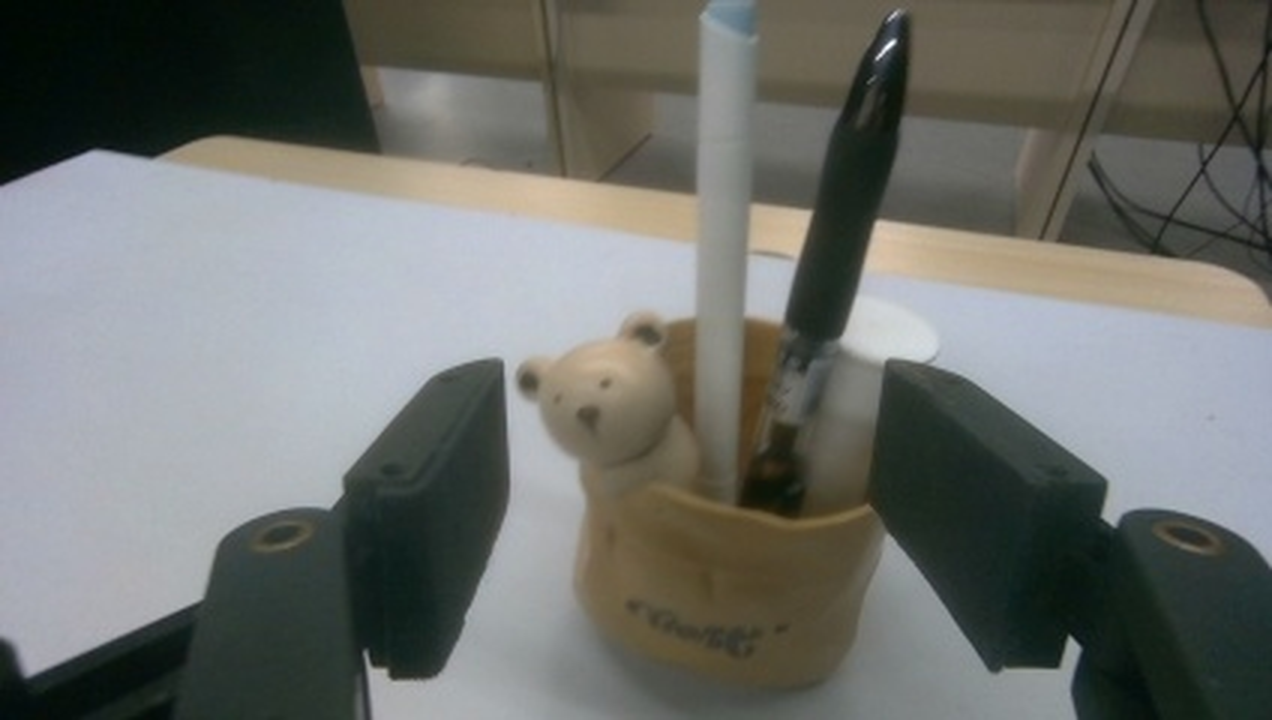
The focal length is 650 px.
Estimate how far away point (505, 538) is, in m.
0.222
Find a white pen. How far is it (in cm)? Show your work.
Pixel: (724, 256)
Edge pixels: (696, 250), (744, 252)
Apparent size = √((744 - 696)² + (252 - 250)²) = 48 px
Physical size ≈ 1.1 cm
Depth = focal length × physical size / apparent size = 650 × 1.1 / 48 = 14.9 cm
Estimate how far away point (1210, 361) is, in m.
0.271
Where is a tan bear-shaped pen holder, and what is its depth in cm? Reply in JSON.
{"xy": [718, 565], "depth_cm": 14.0}
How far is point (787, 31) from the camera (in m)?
1.392
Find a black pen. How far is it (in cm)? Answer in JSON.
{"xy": [841, 238], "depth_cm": 11.6}
